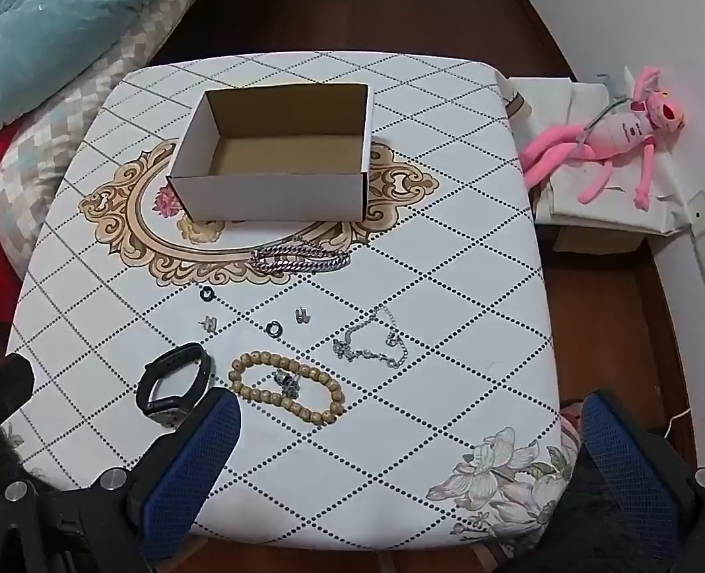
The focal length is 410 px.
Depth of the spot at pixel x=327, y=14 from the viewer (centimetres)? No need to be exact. Roughly 129 centimetres.
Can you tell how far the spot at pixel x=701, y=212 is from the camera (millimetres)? 571 millimetres or so.
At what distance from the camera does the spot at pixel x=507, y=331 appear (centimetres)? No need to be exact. The depth is 33 centimetres.
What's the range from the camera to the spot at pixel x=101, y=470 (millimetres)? Around 287 millimetres.
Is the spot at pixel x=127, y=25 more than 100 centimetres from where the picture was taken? No.
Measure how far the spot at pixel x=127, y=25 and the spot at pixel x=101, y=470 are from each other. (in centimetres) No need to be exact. I get 69 centimetres.
